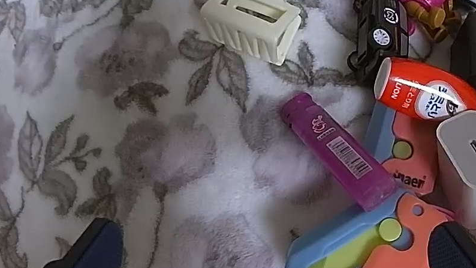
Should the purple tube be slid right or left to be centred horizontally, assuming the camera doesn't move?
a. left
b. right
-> a
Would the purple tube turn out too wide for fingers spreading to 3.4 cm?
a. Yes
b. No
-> b
